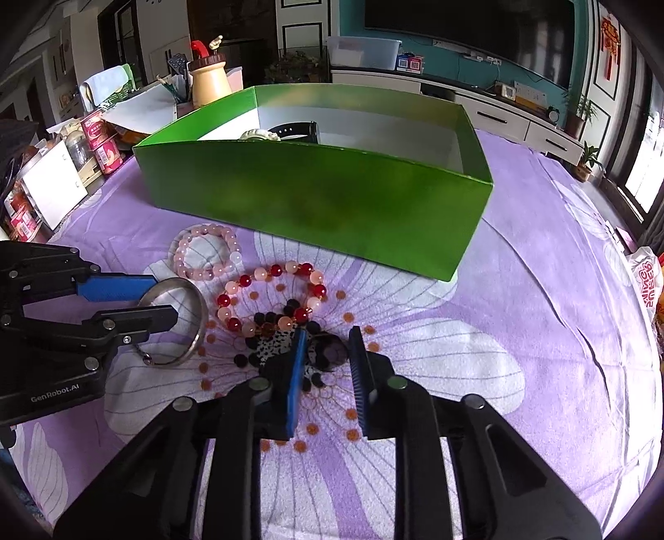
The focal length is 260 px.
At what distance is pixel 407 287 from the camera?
152 millimetres

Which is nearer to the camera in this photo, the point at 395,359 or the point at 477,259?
the point at 395,359

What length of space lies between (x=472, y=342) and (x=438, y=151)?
0.238 meters

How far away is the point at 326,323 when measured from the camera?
0.453 ft

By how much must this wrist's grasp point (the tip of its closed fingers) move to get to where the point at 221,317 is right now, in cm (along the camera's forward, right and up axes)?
(0.7, -6.2, 0.9)

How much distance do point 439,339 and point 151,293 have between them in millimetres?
185

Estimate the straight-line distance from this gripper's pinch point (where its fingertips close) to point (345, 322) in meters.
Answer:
0.014

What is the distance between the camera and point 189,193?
180 mm

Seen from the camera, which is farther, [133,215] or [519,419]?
[133,215]

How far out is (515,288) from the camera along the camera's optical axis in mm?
148

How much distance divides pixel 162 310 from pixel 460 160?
247 millimetres

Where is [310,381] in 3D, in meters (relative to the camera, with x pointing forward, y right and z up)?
(0.117, -0.009, -0.055)

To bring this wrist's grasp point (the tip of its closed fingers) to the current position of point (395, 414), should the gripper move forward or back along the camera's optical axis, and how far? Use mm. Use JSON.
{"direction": "back", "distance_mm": 62}

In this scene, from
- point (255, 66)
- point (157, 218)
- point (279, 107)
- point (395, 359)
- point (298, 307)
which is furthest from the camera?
point (255, 66)

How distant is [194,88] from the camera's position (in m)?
0.289

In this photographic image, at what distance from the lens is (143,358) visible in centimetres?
11.8

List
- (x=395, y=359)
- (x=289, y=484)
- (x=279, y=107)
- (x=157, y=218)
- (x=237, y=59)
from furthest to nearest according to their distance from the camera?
(x=237, y=59) > (x=279, y=107) > (x=157, y=218) > (x=395, y=359) > (x=289, y=484)

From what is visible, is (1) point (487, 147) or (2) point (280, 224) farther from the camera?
(1) point (487, 147)

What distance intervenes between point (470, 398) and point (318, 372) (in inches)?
2.98

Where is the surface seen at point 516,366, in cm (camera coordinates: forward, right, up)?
(11.2, 11.0, -5.7)

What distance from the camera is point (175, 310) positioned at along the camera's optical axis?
0.131 meters

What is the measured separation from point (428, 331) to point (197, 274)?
0.149 metres

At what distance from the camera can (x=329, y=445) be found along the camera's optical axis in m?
0.096

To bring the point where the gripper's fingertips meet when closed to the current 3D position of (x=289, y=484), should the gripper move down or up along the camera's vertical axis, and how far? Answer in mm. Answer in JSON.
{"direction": "down", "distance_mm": 59}

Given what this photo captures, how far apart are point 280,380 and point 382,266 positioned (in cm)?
10.5

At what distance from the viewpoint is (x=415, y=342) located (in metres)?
0.129

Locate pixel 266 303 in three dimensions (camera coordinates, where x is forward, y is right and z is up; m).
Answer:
(0.147, -0.036, -0.020)
